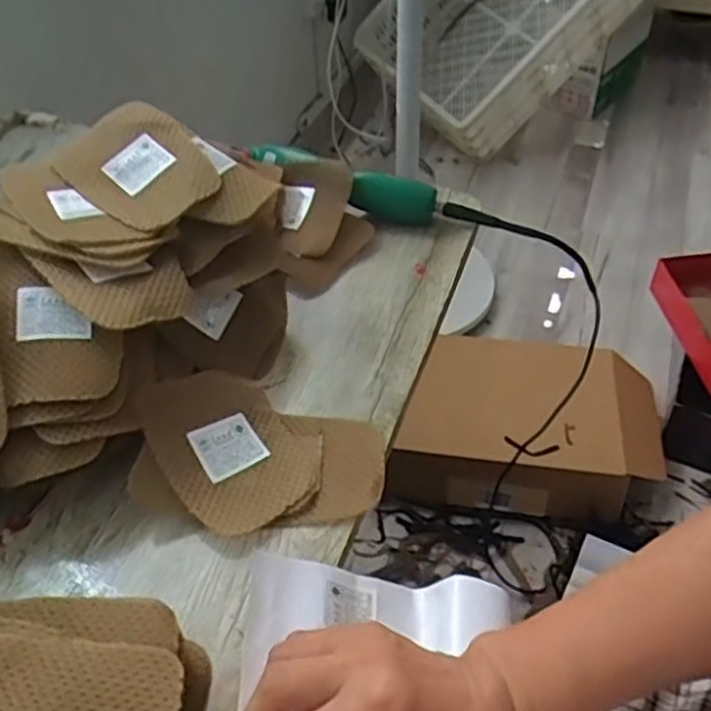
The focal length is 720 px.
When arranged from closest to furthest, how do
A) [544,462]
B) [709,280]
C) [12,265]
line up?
[12,265], [544,462], [709,280]

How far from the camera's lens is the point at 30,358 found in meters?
0.455

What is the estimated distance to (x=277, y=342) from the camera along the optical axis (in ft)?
1.950

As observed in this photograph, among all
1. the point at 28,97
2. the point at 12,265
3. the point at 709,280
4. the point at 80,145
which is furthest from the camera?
the point at 28,97

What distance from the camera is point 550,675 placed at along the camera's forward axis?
337mm

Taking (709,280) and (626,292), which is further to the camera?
(626,292)

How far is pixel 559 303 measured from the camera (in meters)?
1.433

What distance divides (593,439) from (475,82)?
120.3 centimetres

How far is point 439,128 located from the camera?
69.79 inches

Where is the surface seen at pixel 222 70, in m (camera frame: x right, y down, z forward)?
(-0.315, -0.673, 1.692)

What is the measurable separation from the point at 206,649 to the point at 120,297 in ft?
0.756

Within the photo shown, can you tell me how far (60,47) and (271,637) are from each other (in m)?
1.489

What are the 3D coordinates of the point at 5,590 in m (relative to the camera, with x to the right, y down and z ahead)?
(-0.220, 0.148, 0.450)

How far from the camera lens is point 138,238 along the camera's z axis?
1.672ft

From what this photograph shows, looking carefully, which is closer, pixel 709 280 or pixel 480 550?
pixel 480 550

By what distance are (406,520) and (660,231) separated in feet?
2.891

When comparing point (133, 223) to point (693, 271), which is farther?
point (693, 271)

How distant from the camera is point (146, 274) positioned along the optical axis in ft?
1.688

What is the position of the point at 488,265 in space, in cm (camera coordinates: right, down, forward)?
(27.2, -18.4, 146.0)

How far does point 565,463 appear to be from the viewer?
40.61 inches

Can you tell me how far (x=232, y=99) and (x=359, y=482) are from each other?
4.894ft

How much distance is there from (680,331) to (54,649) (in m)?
1.055

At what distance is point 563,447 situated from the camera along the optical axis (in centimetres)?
104.6
